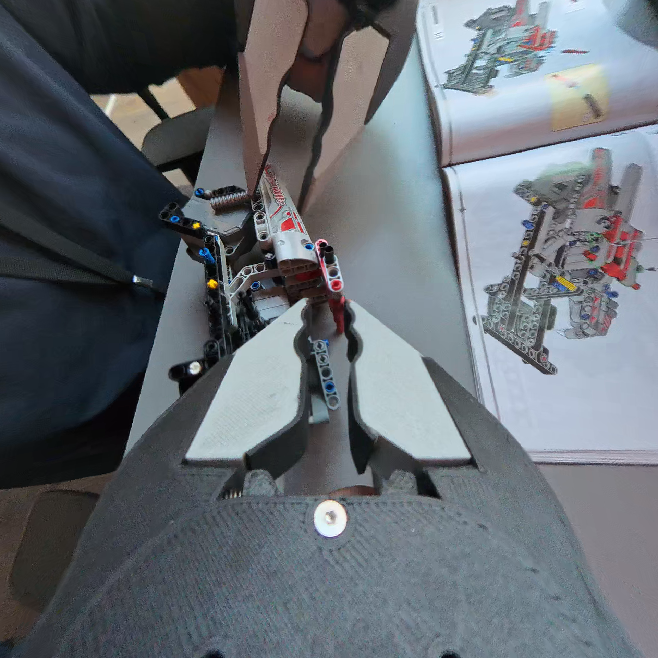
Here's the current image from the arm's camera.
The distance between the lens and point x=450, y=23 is 23.6 centimetres.
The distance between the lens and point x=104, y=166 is 25.4 centimetres.
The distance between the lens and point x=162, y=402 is 20.5 centimetres.
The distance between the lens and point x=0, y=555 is 109.0 centimetres.
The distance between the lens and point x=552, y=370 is 14.9 centimetres.
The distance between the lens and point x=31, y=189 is 21.0 centimetres.
